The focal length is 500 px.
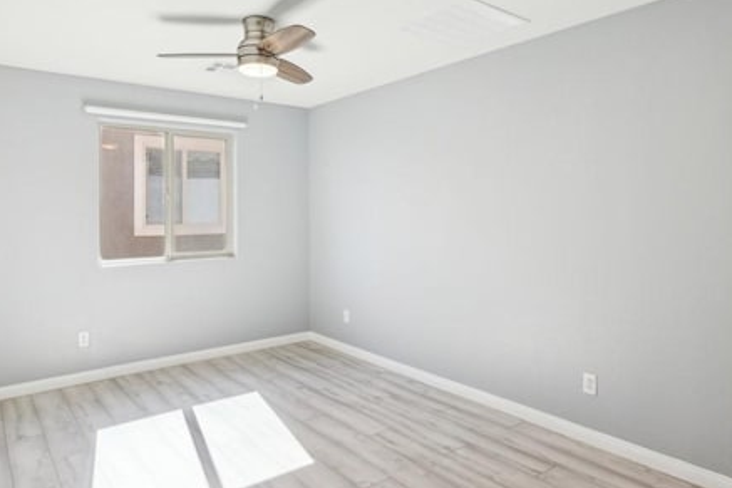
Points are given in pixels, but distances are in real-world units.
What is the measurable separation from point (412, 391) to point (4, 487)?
8.74 ft

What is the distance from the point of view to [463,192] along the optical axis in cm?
384

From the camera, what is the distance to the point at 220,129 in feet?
15.7

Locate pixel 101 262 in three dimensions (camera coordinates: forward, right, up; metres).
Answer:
(4.16, -2.26, -0.15)

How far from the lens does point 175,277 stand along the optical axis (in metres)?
4.57

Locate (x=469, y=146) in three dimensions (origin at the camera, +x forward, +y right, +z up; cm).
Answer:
(377, 78, 74)

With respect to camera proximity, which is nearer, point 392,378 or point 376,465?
point 376,465

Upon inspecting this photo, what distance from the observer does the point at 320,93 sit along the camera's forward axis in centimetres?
469

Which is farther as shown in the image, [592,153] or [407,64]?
[407,64]

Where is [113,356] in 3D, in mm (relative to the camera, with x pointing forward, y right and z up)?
(4242, -2174, -955)

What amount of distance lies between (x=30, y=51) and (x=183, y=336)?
104 inches

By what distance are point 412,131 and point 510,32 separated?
124 cm

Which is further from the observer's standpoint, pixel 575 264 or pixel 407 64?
pixel 407 64

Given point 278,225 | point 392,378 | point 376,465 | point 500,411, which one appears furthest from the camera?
point 278,225

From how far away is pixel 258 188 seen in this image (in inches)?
200

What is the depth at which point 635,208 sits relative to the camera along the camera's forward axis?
2.89 m

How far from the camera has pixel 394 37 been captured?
322 centimetres

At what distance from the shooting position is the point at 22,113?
12.2 ft

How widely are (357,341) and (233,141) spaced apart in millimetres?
2338

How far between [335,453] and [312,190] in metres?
3.06

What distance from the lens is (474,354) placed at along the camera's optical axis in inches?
150

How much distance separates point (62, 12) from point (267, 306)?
3.28 m

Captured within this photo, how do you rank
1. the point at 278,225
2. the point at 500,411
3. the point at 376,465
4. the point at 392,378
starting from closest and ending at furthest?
1. the point at 376,465
2. the point at 500,411
3. the point at 392,378
4. the point at 278,225
